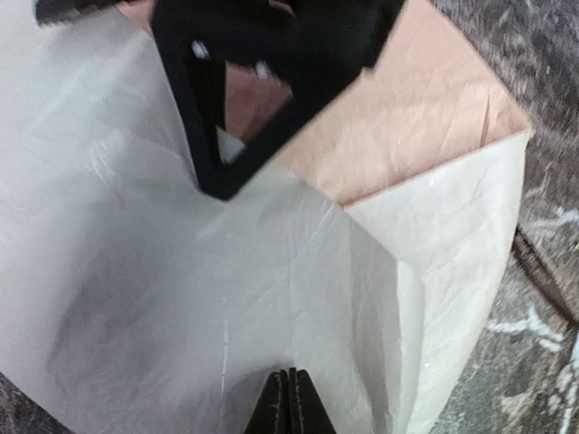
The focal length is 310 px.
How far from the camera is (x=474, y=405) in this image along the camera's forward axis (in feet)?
0.34

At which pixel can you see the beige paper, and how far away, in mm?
(271,271), 133 mm

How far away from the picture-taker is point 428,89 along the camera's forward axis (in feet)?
0.46

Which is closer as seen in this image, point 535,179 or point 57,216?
point 535,179

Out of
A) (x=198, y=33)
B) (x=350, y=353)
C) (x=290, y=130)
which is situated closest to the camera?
(x=198, y=33)

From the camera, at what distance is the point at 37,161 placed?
153mm

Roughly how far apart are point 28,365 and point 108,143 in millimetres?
139

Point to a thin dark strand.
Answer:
[543,276]

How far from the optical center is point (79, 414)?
11.5 centimetres

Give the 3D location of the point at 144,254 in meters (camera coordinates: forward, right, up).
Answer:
(0.141, -0.067, -0.018)

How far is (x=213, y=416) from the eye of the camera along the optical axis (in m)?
0.12

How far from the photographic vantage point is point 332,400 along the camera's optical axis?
11.4 cm

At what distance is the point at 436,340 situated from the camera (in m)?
0.12

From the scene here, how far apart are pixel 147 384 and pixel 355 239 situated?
11.8 cm

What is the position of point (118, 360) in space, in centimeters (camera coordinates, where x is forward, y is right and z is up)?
(12.5, -7.9, -6.9)

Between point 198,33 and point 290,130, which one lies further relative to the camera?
point 290,130

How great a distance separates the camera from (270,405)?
7.0cm

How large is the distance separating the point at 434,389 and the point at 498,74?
6.78 inches

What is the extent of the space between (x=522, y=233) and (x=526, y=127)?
0.06 m
